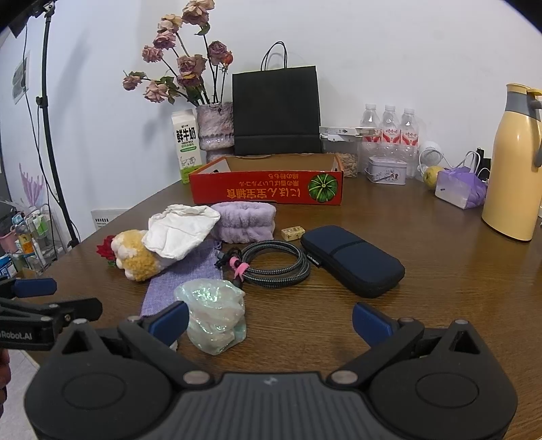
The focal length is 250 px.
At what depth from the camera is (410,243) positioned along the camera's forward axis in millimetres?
348

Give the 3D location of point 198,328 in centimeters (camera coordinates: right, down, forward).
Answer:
(-5.7, 6.6, 18.3)

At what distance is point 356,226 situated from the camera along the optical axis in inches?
16.12

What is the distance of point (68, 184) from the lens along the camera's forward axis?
1.113 metres

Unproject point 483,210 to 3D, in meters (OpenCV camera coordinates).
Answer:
(0.465, -0.074, 0.405)

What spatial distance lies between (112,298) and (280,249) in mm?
238

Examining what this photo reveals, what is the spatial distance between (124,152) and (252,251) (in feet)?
3.185

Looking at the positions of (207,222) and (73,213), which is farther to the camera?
(73,213)

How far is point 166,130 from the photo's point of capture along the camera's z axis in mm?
847

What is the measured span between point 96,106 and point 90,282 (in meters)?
1.044

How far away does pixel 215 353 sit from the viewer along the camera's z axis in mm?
198

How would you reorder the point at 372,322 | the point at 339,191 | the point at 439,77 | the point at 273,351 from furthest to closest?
the point at 439,77 → the point at 339,191 → the point at 273,351 → the point at 372,322

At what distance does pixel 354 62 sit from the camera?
0.594 meters

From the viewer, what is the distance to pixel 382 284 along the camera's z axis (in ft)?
0.791

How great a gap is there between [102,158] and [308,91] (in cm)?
99.7

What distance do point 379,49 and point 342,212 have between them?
57.7 centimetres

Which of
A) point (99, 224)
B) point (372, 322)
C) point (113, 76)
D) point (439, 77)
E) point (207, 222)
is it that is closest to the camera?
point (372, 322)

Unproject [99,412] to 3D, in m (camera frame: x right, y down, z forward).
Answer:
(-0.037, 0.036, 0.035)

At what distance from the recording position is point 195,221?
0.319 m

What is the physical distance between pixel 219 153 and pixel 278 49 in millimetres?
400

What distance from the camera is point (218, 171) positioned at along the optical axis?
2.130ft

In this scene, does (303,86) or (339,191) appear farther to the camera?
(303,86)

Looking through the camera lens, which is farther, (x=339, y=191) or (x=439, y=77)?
(x=439, y=77)
